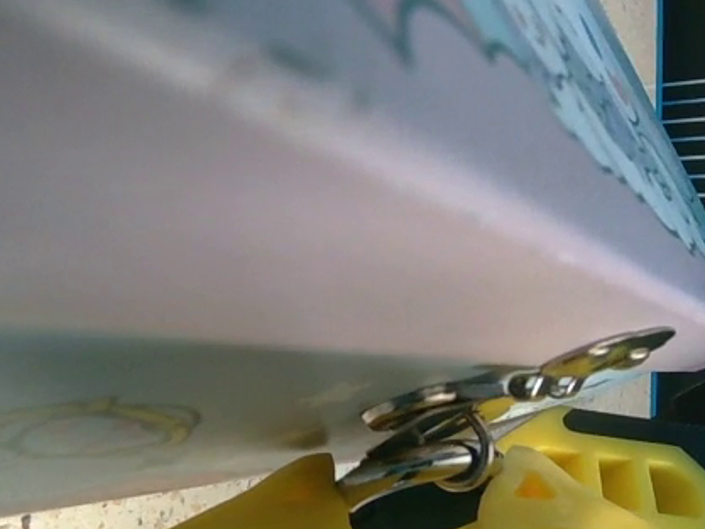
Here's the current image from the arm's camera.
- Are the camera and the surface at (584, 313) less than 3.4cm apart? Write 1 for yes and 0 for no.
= 0
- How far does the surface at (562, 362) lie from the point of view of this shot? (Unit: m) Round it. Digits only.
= 0.09
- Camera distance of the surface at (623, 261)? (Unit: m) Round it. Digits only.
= 0.07
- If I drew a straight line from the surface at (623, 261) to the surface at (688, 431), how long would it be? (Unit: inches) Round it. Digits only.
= 3
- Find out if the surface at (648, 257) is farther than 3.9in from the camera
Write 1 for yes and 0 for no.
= 0
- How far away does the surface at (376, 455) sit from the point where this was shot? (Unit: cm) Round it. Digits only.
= 9
